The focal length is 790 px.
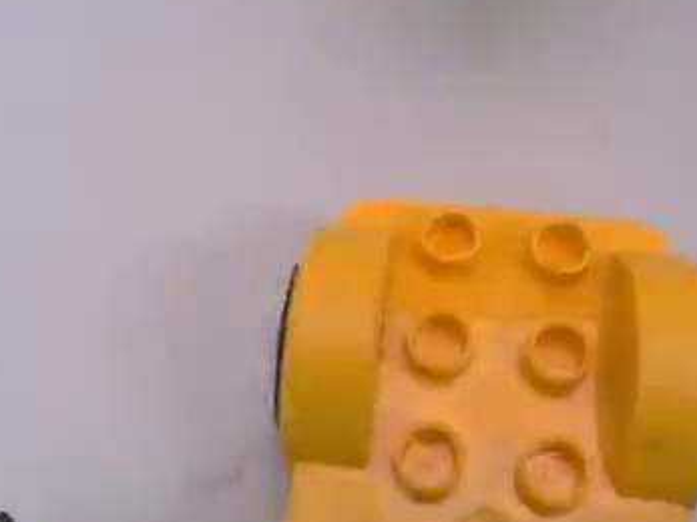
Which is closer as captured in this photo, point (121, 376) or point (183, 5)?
point (121, 376)

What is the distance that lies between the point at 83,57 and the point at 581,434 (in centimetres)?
12.5

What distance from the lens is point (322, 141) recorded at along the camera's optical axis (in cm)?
15.3

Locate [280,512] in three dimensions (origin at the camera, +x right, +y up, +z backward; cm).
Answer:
(-1.0, -3.9, -12.1)

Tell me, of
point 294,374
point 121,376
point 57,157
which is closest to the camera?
point 294,374

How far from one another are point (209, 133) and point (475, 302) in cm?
7.0

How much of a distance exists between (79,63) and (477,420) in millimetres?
113

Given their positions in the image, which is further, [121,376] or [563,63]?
[563,63]

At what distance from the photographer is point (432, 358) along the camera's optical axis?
4.18 inches

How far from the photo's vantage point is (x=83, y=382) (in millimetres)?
133

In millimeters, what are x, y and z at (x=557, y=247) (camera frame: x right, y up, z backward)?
(31, 2, -113)

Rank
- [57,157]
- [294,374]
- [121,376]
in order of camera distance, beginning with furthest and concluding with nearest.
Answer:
[57,157] > [121,376] > [294,374]

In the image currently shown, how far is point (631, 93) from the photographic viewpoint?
154 millimetres

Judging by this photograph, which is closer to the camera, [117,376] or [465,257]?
[465,257]

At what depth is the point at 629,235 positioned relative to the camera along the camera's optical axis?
0.12 m

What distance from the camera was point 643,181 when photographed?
0.14m

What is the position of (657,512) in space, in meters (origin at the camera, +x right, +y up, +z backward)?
(0.039, -0.032, -0.096)

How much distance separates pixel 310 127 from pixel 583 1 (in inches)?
2.61

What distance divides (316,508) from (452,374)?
0.03 meters

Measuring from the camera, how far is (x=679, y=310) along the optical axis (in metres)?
0.10

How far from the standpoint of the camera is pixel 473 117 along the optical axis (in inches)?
6.04

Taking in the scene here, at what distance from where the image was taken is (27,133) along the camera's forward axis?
15.8 cm
